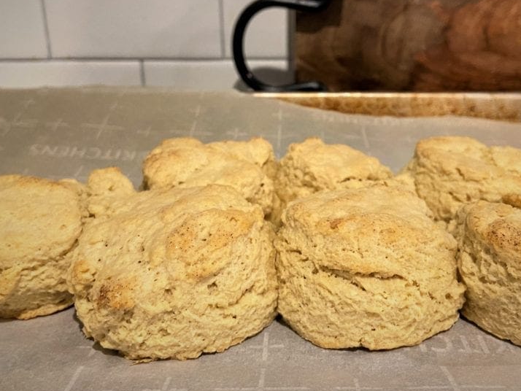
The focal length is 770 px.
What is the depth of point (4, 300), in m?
0.400
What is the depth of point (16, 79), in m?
0.692
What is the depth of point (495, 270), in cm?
39.5
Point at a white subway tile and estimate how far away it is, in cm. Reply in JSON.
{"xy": [132, 15], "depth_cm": 66.8}
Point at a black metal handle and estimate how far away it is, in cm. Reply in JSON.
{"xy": [241, 36], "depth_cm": 62.4}
